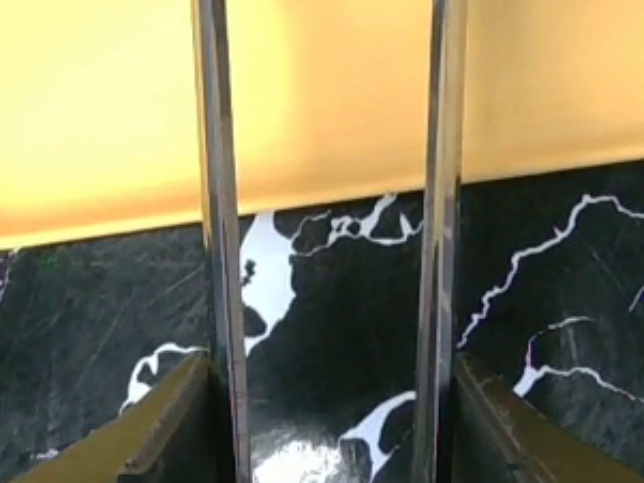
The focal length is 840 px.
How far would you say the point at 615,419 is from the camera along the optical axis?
190 mm

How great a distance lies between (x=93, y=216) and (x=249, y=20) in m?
0.058

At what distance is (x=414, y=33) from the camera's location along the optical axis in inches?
7.41

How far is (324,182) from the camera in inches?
7.51

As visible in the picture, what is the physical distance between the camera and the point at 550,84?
7.27 inches

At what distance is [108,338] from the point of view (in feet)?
0.671

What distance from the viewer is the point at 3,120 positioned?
201 mm

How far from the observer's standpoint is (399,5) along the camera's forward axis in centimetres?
18.8

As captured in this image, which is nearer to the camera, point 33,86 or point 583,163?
point 583,163

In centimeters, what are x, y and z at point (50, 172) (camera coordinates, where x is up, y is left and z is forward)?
(1.6, 6.4, 20.0)

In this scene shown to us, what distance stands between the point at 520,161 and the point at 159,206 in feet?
0.268

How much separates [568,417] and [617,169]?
5.8 centimetres

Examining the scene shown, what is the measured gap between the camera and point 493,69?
0.610 ft

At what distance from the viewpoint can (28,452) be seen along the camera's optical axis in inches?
8.22

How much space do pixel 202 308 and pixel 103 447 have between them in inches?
3.98

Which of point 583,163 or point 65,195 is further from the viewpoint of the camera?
point 65,195

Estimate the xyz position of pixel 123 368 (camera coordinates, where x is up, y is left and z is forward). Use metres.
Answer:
(-0.031, 0.048, 0.204)

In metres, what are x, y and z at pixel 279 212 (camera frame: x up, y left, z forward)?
(0.007, 0.010, 0.197)

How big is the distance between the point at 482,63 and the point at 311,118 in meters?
0.040
